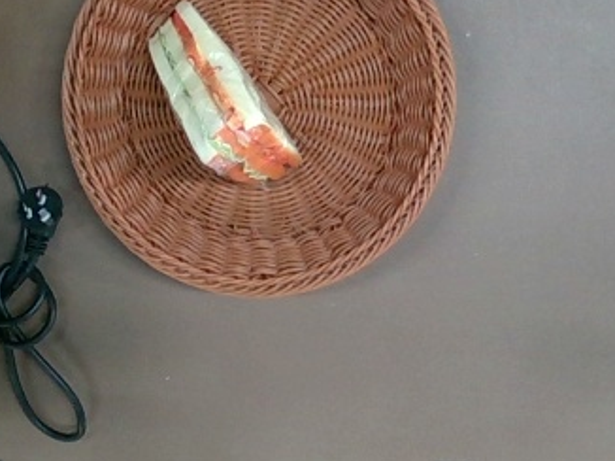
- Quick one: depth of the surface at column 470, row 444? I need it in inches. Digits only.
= 25.9
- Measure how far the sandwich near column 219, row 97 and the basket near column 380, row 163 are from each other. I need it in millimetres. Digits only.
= 162
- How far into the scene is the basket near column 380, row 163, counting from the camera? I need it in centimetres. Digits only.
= 59.2
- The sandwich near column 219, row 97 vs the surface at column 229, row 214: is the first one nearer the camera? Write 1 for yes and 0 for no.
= 1
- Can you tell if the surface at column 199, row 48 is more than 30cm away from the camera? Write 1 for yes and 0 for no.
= 1
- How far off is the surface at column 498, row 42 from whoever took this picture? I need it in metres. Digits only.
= 0.593
